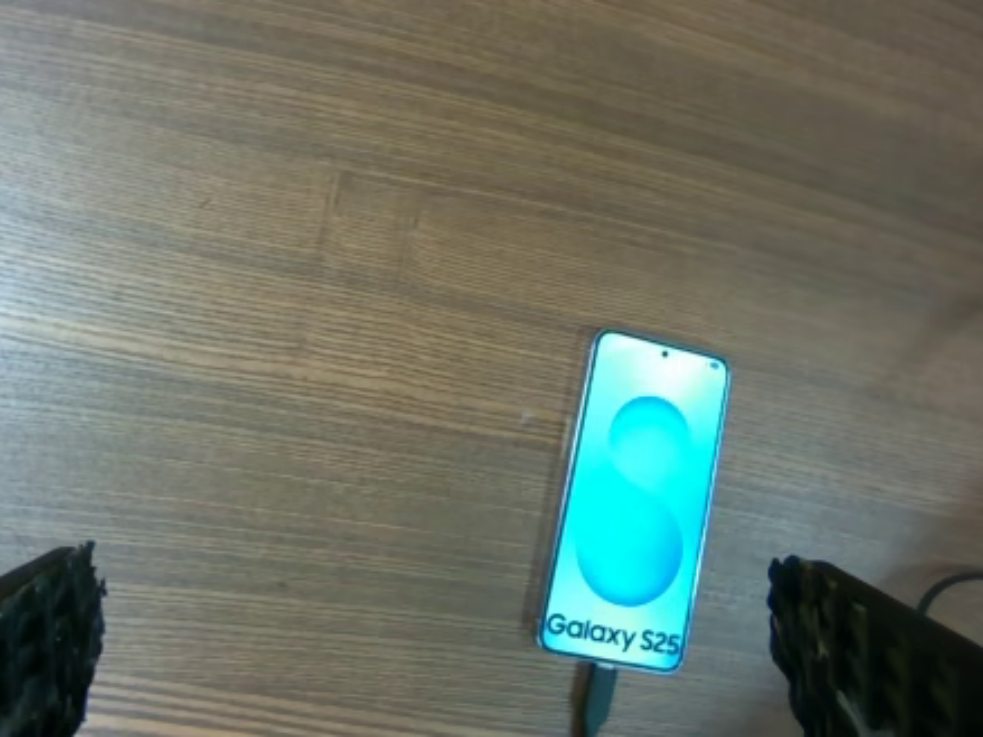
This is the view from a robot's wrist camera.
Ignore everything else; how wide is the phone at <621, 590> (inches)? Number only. 2.7
